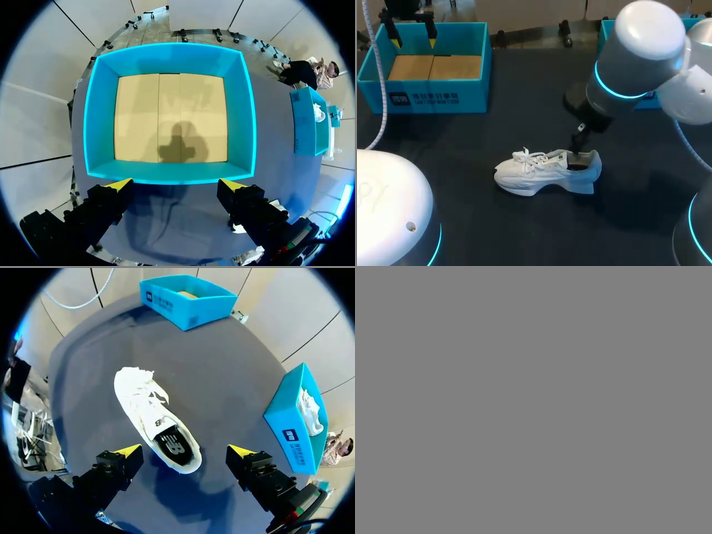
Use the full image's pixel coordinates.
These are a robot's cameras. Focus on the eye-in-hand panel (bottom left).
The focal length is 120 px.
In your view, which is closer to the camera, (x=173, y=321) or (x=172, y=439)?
(x=172, y=439)

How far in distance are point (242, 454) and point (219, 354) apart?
1.187 ft

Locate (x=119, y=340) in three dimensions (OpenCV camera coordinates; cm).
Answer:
(-24.7, -23.7, 33.7)

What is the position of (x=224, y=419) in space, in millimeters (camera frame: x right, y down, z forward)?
(110, 41, 311)

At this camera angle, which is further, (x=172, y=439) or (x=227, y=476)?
(x=227, y=476)

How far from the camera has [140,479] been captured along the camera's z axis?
9.58 inches

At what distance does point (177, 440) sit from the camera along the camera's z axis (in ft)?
0.811

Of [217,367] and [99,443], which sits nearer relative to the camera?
[99,443]

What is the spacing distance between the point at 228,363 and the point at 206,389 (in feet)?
0.436

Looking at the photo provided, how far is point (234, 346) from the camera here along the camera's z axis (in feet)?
1.276

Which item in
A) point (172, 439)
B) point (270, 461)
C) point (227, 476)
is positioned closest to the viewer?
point (270, 461)

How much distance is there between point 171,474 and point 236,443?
200 millimetres

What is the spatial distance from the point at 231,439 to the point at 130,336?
484 mm

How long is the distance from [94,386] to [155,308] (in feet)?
1.355

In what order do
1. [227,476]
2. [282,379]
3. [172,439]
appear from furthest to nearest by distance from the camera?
[282,379]
[227,476]
[172,439]

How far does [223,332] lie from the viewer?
1.322 ft

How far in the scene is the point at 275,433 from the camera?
310mm

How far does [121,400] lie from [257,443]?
39.5cm

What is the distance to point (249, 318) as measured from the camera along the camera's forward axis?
105.8 centimetres

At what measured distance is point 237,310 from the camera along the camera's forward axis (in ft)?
5.300

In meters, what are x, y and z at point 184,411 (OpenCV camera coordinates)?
(-0.002, 0.020, 0.303)

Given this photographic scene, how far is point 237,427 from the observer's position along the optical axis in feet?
1.015

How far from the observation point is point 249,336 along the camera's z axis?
427 millimetres
